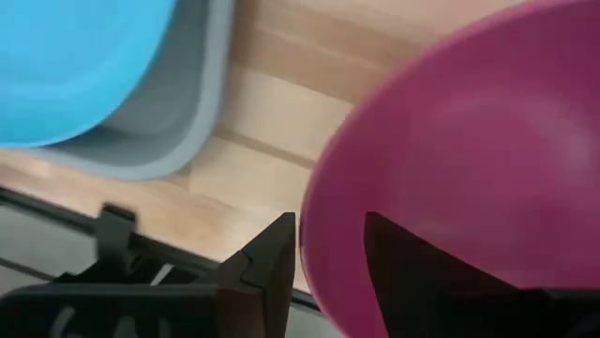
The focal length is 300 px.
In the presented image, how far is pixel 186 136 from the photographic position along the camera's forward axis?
0.162 m

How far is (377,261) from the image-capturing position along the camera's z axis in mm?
91

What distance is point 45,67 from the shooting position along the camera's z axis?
16.7 cm

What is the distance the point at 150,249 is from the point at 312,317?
0.446 feet

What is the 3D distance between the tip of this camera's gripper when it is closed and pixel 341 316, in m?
0.047

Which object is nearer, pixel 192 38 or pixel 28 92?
pixel 192 38

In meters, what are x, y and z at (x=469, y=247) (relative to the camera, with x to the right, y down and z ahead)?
(0.093, 0.043, 0.167)

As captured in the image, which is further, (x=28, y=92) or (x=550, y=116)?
(x=28, y=92)

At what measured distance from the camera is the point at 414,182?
158mm

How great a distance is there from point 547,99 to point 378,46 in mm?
77

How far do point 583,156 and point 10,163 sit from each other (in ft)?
1.142

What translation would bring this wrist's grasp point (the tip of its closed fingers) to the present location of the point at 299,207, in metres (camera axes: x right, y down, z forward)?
(-0.011, 0.005, 0.087)

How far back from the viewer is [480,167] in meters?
0.154

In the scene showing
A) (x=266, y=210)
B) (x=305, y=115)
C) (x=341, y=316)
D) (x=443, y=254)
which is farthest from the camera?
(x=266, y=210)

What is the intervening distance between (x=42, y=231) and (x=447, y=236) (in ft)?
0.968

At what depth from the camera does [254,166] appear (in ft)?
0.614

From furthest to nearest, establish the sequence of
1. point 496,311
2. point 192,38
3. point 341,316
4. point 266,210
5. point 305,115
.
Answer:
point 266,210 > point 305,115 > point 192,38 > point 341,316 > point 496,311

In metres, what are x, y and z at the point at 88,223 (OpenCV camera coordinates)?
(-0.162, 0.041, 0.230)

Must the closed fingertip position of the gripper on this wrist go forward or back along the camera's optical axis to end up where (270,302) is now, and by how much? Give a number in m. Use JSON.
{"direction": "back", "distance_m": 0.047}

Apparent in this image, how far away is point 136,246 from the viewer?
23.1 centimetres

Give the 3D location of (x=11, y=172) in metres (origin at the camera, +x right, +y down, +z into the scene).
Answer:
(-0.209, 0.002, 0.217)

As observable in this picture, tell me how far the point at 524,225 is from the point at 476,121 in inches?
2.66

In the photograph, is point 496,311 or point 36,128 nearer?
point 496,311

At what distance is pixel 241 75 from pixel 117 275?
0.177m

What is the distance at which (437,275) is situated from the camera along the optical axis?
0.063 m

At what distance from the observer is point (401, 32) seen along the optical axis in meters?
0.142

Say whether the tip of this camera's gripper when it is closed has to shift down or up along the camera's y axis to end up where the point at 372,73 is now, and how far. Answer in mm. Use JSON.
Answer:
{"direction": "up", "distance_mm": 67}
